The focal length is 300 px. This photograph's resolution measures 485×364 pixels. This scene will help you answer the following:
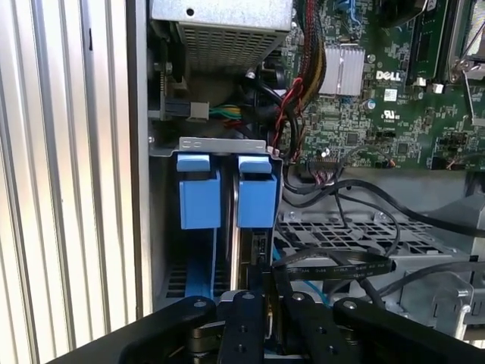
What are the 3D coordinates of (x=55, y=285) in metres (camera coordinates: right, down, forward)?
(-0.200, 0.106, 0.317)

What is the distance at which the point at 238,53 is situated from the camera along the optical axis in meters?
0.18

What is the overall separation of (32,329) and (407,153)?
0.45 m

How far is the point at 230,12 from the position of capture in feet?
0.43

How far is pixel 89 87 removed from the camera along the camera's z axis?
0.938ft

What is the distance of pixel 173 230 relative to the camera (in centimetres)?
29.3

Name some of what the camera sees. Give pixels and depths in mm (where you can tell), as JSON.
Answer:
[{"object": "green motherboard", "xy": [394, 91], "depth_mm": 297}, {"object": "finned silver heatsink", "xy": [341, 70], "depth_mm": 280}, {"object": "flat black disk wire", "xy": [334, 267]}]

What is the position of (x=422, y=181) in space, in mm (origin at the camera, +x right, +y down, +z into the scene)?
(205, -5, 339)

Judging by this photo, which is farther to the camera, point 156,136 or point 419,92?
point 419,92

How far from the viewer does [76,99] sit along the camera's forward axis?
0.29 metres

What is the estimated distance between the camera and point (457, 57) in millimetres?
297

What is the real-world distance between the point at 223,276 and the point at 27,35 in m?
0.28

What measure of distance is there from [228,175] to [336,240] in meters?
0.15

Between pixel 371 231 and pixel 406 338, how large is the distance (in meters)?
0.23

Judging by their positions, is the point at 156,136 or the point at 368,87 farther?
the point at 368,87

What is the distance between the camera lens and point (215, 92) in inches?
10.72

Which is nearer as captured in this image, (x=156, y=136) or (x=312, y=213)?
(x=156, y=136)

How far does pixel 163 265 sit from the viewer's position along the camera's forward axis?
0.762 ft
